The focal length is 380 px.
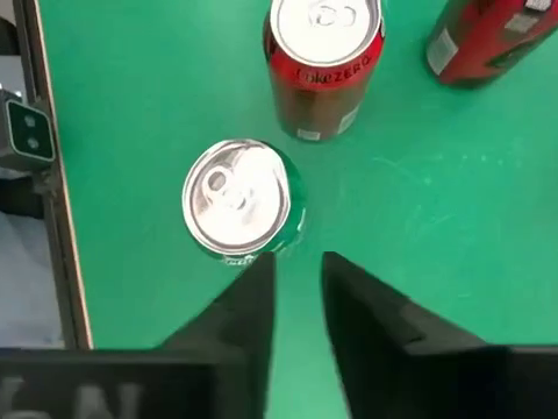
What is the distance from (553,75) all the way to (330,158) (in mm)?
185

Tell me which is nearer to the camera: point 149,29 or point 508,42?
point 508,42

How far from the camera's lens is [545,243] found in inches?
11.29

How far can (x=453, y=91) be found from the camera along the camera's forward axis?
300mm

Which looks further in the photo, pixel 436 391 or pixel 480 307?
pixel 480 307

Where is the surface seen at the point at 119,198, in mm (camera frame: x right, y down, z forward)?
(-134, -9, 312)

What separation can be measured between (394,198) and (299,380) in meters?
0.159

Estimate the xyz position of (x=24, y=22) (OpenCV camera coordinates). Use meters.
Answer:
(-0.227, -0.166, 0.327)

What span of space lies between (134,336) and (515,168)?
328 mm

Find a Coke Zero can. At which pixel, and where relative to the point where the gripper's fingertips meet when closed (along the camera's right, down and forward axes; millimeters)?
(321, 58), offset (13, -91, 74)

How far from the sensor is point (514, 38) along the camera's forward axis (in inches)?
8.65

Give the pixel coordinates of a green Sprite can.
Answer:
(238, 198)

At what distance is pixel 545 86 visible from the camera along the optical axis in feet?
0.969

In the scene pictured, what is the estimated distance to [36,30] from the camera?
0.328 m

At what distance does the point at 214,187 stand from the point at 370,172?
0.160m

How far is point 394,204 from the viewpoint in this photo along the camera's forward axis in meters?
0.297

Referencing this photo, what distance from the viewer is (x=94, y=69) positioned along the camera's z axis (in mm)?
323

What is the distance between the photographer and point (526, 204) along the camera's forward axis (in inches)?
11.41
